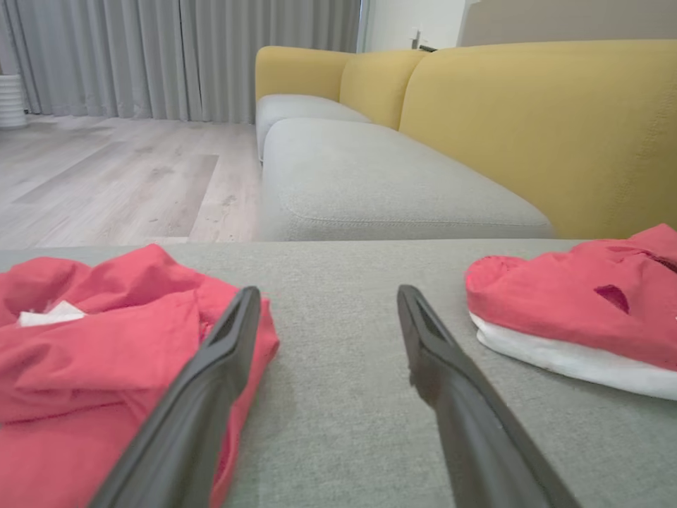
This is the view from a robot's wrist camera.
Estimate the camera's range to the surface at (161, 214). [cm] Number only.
131.8
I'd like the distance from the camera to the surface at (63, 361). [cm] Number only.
13.4
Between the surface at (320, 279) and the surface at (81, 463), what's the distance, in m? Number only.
0.215
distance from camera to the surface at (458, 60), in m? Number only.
1.189
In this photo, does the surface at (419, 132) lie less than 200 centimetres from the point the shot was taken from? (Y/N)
Y
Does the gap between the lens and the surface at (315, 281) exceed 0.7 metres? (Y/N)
N
